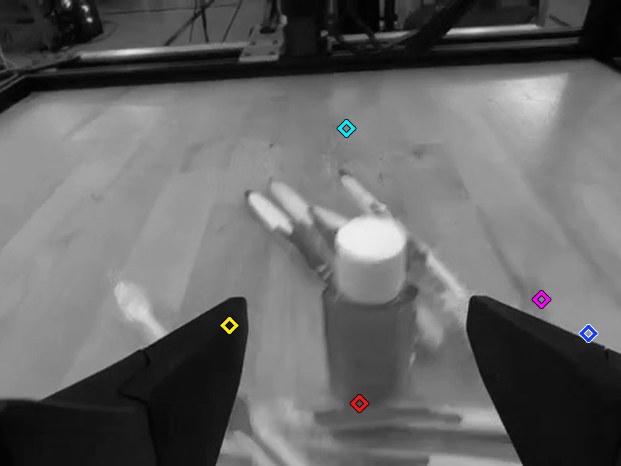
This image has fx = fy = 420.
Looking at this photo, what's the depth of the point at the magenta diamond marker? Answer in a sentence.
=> The point at the magenta diamond marker lies at roughly 224 millimeters from the camera.
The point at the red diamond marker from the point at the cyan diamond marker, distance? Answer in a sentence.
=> Measured in 3D, the distance from the point at the red diamond marker to the point at the cyan diamond marker is 284 millimeters.
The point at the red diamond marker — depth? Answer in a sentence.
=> The distance from the camera to the point at the red diamond marker is 176 millimeters.
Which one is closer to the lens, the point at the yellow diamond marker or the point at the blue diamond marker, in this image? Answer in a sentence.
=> In the depth comparison of the point at the yellow diamond marker and the point at the blue diamond marker, the closer one is the point at the yellow diamond marker.
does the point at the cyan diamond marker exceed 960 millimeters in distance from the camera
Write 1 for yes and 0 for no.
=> 0
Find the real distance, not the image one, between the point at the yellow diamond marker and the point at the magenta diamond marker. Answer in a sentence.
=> In the real scene, the point at the yellow diamond marker and the point at the magenta diamond marker are separated by 196 millimeters, point to point.
